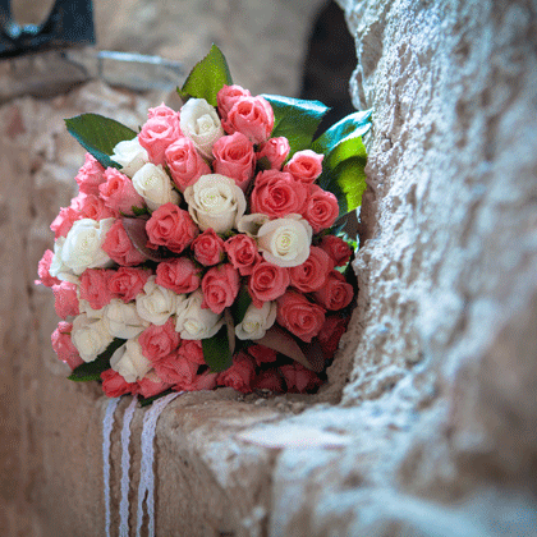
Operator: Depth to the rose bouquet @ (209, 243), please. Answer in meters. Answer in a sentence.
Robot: In this image, the depth of the rose bouquet @ (209, 243) is roughly 0.44 meters.
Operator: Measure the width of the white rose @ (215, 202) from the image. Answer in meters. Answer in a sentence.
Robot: The width of the white rose @ (215, 202) is 0.04 meters.
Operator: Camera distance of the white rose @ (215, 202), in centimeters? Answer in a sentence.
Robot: Along the camera's viewing axis, the white rose @ (215, 202) is 44 centimeters out.
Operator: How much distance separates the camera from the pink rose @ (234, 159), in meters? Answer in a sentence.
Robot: In camera coordinates, the pink rose @ (234, 159) has a depth of 0.45 meters.
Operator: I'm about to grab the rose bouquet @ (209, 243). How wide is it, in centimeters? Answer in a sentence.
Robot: The physical width of the rose bouquet @ (209, 243) comes out to 26 centimeters.
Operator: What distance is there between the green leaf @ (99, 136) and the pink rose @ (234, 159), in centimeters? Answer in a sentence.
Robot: Taking depth into account, the green leaf @ (99, 136) and the pink rose @ (234, 159) are 13 centimeters apart.
